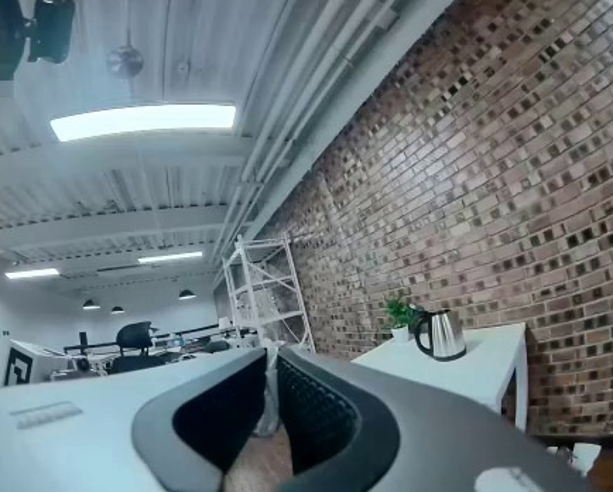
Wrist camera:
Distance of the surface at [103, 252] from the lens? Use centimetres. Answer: The depth is 340.8 cm.
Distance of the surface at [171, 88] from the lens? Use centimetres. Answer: The depth is 127.8 cm.
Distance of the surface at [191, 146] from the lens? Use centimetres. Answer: The depth is 179.2 cm.
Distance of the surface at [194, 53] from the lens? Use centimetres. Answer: The depth is 108.6 cm.
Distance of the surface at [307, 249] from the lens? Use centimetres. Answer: The depth is 229.1 cm.
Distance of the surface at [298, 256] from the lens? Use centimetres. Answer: The depth is 244.8 cm.
